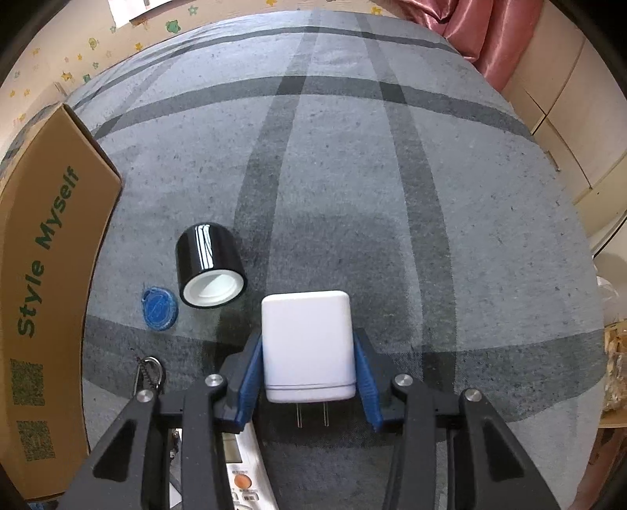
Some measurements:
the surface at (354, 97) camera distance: 20.3 centimeters
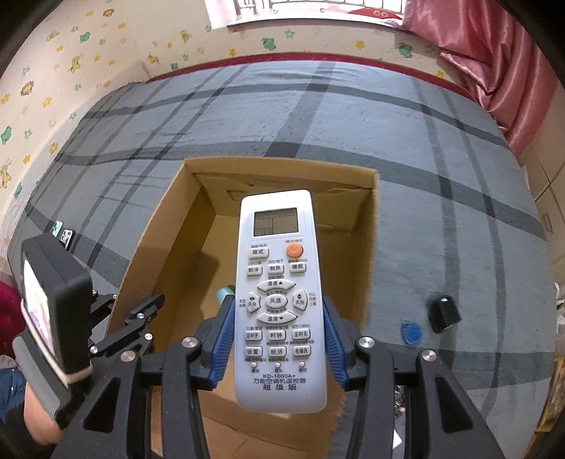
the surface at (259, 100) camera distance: 47.6 centimeters
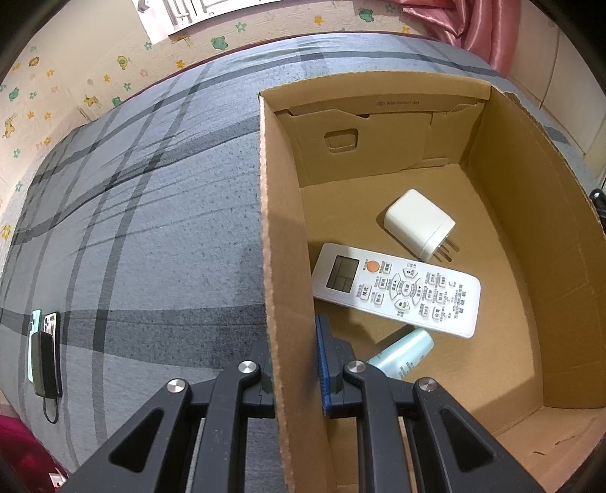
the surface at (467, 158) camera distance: 19.8 centimeters
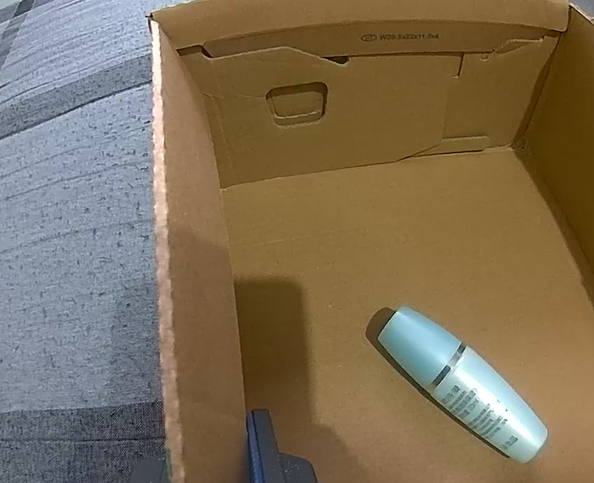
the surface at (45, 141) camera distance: 28.5 centimeters
